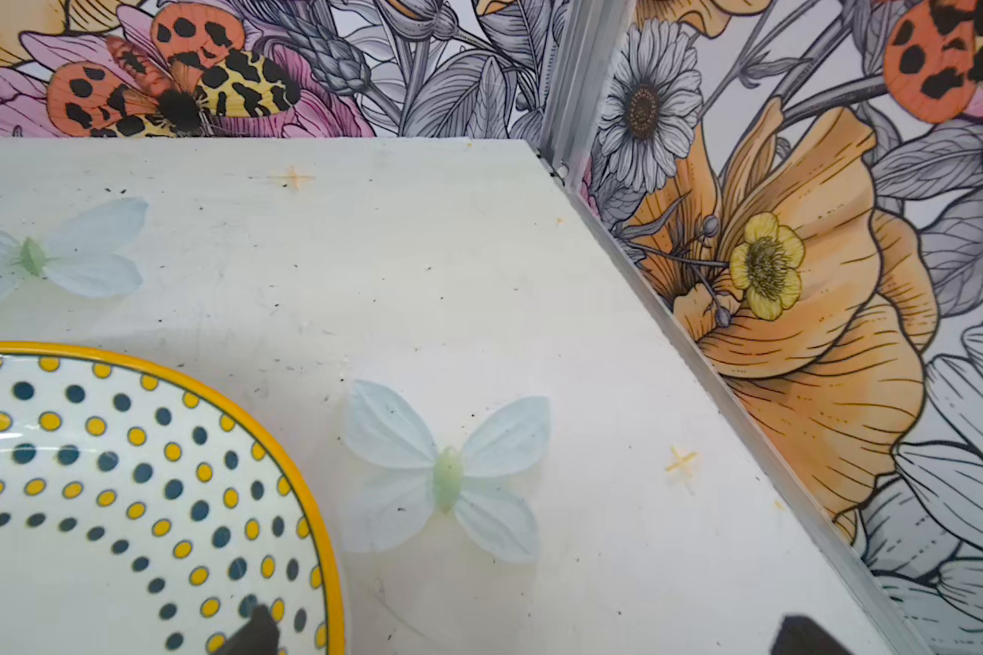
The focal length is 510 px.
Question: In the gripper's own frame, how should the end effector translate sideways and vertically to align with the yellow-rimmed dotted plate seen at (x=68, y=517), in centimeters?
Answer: Left by 15.4 centimeters; down by 3.2 centimeters

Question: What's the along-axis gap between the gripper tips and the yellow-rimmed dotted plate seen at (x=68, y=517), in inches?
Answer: About 2.5 inches

